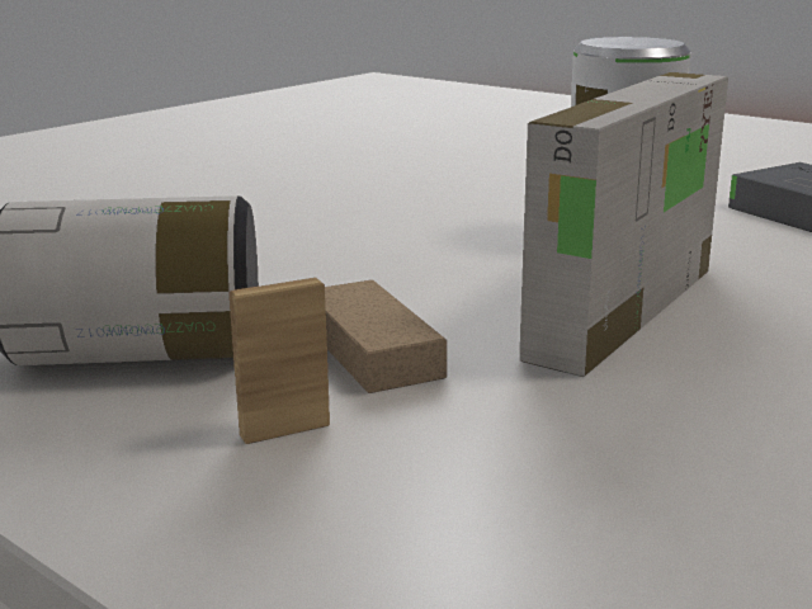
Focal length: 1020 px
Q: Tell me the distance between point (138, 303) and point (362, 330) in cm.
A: ~9.7 cm
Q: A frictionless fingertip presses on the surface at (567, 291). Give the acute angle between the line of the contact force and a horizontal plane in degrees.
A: ~0 deg
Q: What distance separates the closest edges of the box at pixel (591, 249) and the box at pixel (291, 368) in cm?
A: ~10.2 cm
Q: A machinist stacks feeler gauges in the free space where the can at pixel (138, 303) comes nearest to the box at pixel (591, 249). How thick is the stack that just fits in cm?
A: ~12.0 cm
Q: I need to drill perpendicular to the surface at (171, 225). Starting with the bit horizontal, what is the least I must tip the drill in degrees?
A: ~58 deg
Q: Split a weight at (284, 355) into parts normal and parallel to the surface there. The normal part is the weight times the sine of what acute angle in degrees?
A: ~0 deg
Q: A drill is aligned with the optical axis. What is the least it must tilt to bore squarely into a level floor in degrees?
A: ~69 deg
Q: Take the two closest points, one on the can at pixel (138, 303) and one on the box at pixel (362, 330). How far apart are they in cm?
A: ~2.2 cm
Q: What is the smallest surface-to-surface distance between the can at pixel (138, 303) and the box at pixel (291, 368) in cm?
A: ~4.6 cm
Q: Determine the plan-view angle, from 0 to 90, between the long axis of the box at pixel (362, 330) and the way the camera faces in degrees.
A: ~23 deg
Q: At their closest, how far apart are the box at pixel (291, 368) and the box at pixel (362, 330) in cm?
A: ~2.8 cm
